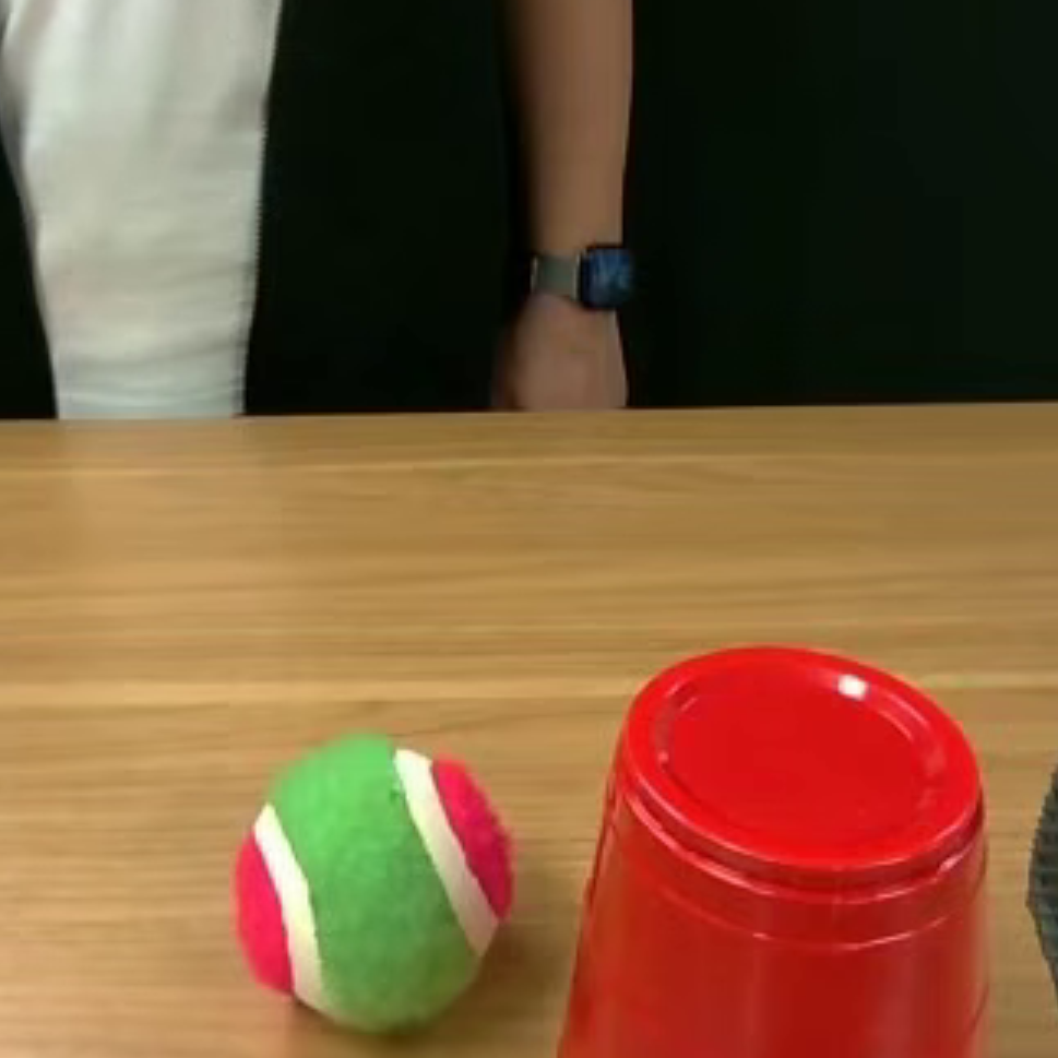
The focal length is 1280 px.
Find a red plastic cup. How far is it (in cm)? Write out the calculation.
Pixel: (784, 977)
Edge pixels: (587, 894), (981, 894)
Size in pixels = 981 - 587 = 394 px
True size ~ 6.4 cm
Depth = focal length * true size / size in pixels = 1280 * 6.4 / 394 = 20.8 cm
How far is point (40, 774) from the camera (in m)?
0.398
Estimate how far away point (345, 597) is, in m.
0.489
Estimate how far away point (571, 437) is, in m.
0.614
